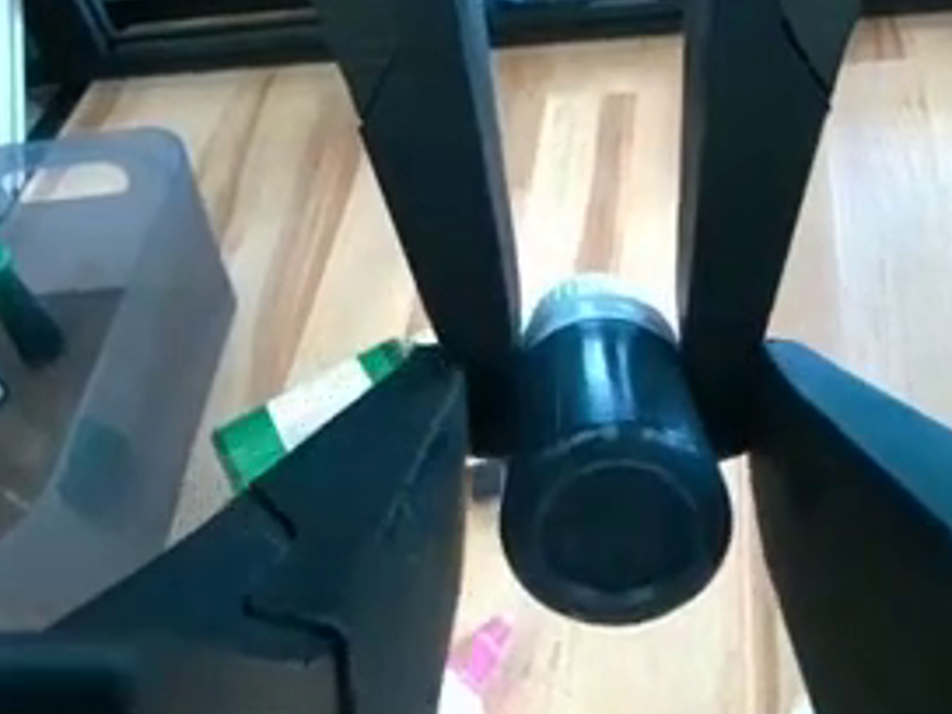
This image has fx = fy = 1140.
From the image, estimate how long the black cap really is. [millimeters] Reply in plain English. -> Taking its longest dimension, the black cap measures about 33 mm.
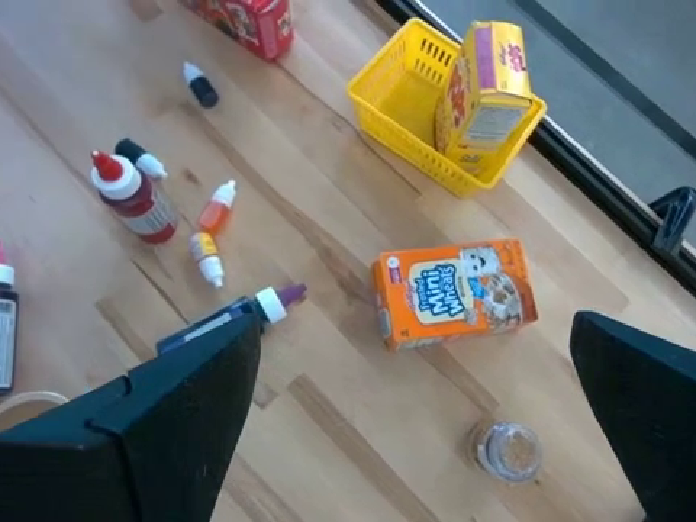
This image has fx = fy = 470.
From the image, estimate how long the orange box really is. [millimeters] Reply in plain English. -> Taking its longest dimension, the orange box measures about 126 mm.
